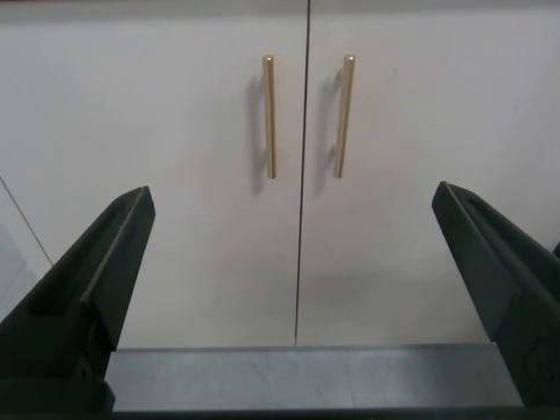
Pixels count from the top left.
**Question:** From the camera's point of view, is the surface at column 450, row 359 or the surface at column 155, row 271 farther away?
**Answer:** the surface at column 450, row 359

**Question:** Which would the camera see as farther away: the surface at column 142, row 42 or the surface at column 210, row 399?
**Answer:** the surface at column 210, row 399

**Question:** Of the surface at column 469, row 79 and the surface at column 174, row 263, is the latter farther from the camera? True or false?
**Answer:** true

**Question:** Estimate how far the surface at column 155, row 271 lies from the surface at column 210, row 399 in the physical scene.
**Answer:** 32 cm

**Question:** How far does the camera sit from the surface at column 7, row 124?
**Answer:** 46 cm

